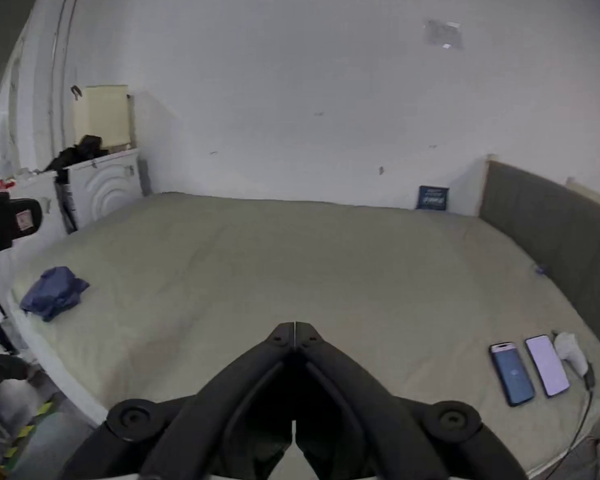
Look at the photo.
If you stretched a string from the surface at (388, 287) straight to the surface at (146, 176), how long would it be in m? Number only.
1.760

The surface at (115, 111) vs the surface at (372, 229), which is nearer the lens?
surface at (372, 229)

The surface at (364, 61) vs the surface at (120, 137), which is nearer the lens?
surface at (364, 61)

Tell me the distance from the viewpoint to the surface at (388, 287). Report lengths in m. Number only.
0.552

how far away is the surface at (146, 176) from the camera in this shot
Report lengths in m. Number only.
1.459

